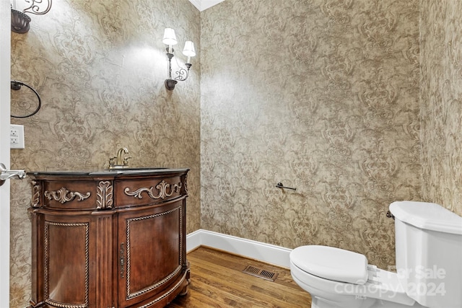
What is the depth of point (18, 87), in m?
1.212
